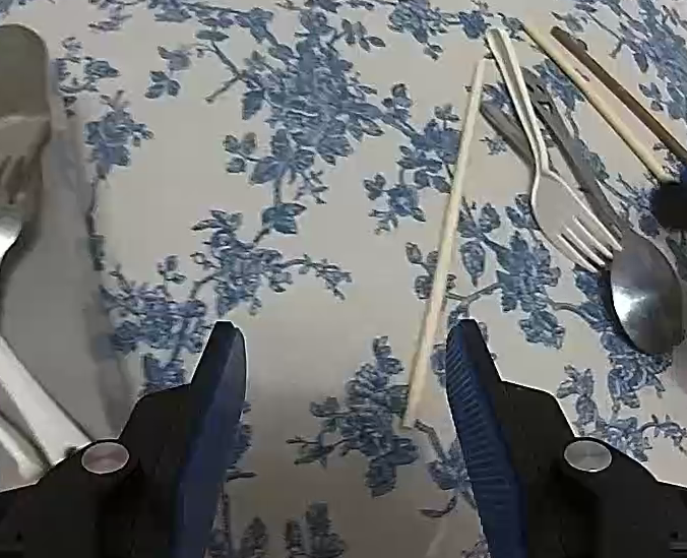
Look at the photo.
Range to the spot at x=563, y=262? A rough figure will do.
25 cm
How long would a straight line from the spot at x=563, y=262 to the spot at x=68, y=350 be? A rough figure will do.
20 cm
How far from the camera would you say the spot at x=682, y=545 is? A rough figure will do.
7 cm
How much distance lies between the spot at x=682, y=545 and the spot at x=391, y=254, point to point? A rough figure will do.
19 cm
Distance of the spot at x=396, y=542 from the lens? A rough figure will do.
20 cm
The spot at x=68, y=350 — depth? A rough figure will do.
21 cm
